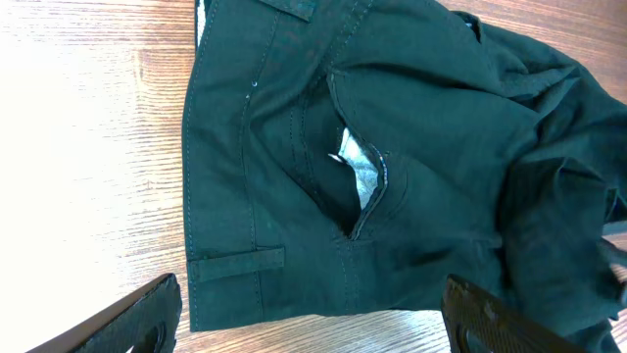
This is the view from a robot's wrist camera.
how far is the hand from the black garment near (486, 123) at the finger tips
Options: 0.13 metres | 0.44 metres | 0.23 metres
0.23 metres
